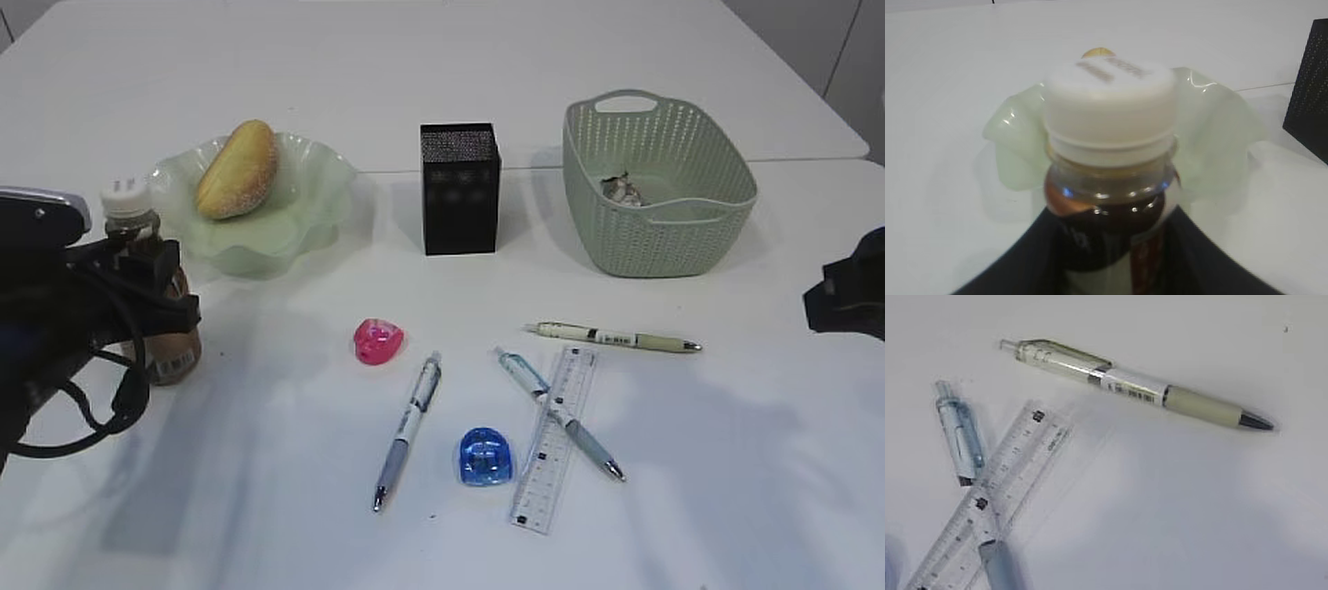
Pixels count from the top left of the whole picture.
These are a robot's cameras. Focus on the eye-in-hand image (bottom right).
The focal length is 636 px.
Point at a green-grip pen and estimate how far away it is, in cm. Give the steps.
Position in the image: (1141, 386)
Edges: (1003, 340), (1271, 431)
Size in the image = √((1271 − 1003)² + (431 − 340)²) = 283 px
Actual size ≈ 15.0 cm
Depth = focal length × actual size / size in the image = 636 × 15.0 / 283 = 33.7 cm
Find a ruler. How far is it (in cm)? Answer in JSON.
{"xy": [958, 561], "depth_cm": 30.6}
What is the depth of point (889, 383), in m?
0.34
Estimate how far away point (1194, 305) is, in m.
0.33
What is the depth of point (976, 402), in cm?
33.3
